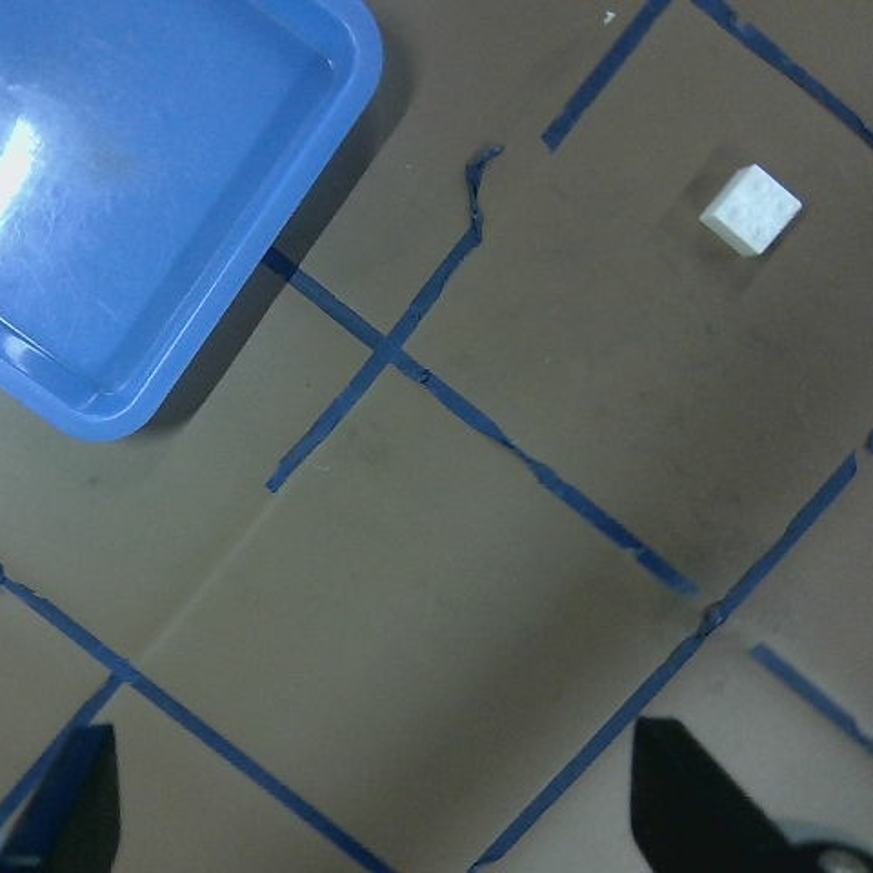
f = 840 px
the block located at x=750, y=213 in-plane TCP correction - Right 21 cm, then up 15 cm
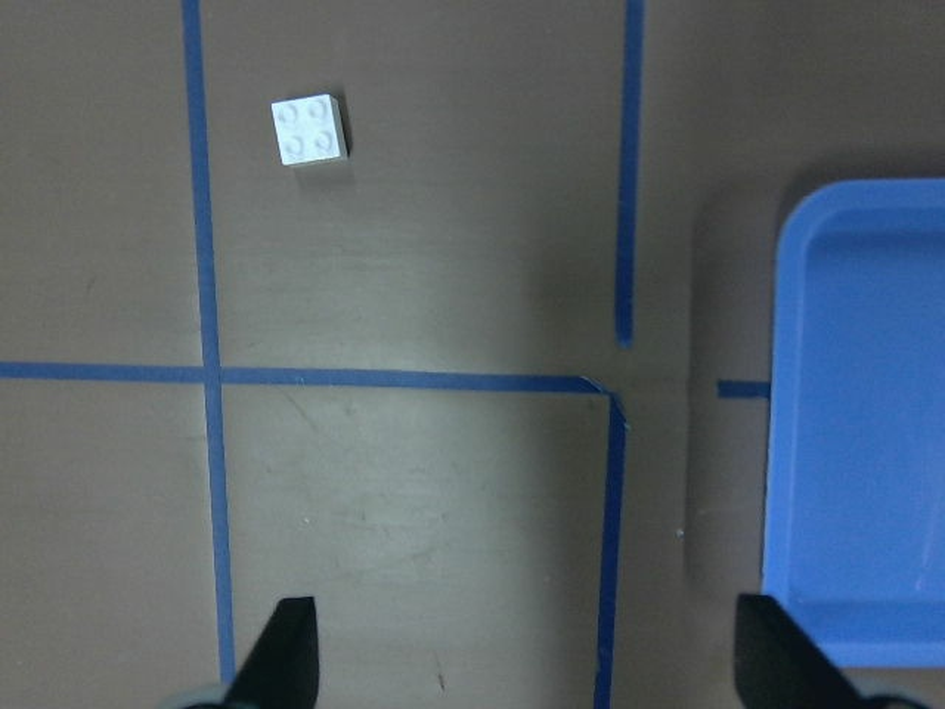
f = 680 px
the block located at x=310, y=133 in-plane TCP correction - Left 9 cm, then up 14 cm
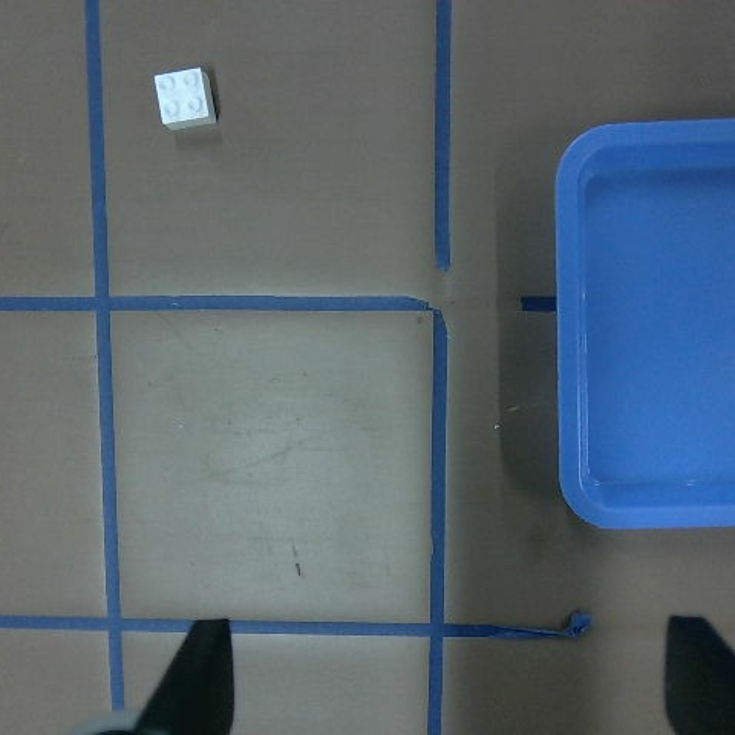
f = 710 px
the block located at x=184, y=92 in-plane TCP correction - Left 16 cm, then up 21 cm
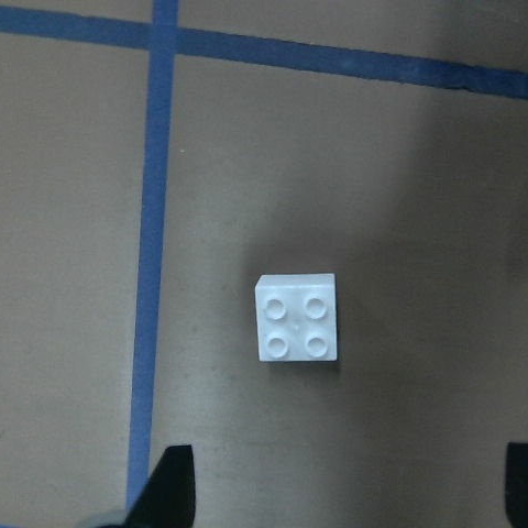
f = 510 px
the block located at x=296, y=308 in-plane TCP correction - Left 2 cm, then up 4 cm
